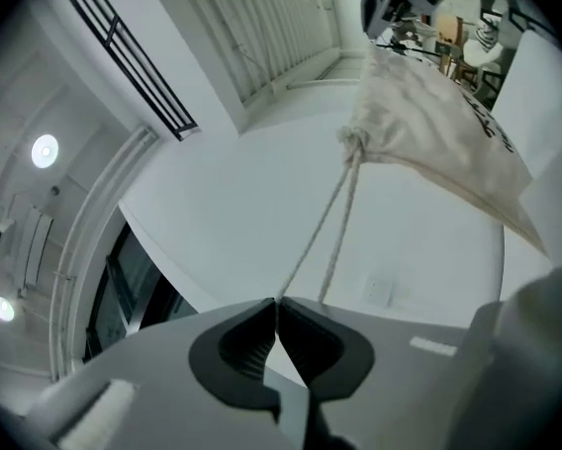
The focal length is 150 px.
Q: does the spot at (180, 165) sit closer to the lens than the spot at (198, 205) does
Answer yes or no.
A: No.
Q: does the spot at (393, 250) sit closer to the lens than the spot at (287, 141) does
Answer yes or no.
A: Yes.
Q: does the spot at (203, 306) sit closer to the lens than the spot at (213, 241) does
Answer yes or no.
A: Yes.
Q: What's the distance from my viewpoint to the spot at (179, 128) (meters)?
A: 1.604
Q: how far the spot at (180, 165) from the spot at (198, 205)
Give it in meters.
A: 0.828
